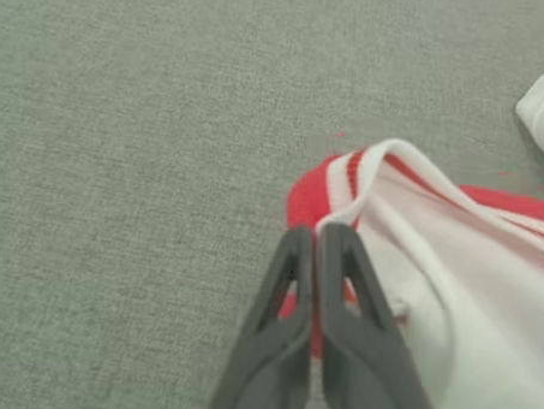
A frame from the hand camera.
is the camera less than 47 cm away from the point at (107, 84)
1) No 2) Yes
Answer:
2) Yes
What distance separates the point at (64, 142) from the camera?
1) 33.8 cm 2) 22.1 cm
Answer:
2) 22.1 cm
Say which is more distant from the camera: the point at (5, 76) or the point at (113, 322).
1) the point at (113, 322) 2) the point at (5, 76)
Answer:
2) the point at (5, 76)
nearer the camera? the point at (543, 11) or the point at (363, 46)
1) the point at (363, 46) 2) the point at (543, 11)
Answer:
1) the point at (363, 46)
Work out how far the point at (518, 140) is from the camera's viewpoint.
1) 25.4 cm 2) 6.2 cm 3) 12.5 cm
Answer:
1) 25.4 cm
Find the distance between the point at (5, 76) and the point at (64, 142).
1) 8.8 cm 2) 4.5 cm 3) 2.3 cm
Answer:
2) 4.5 cm
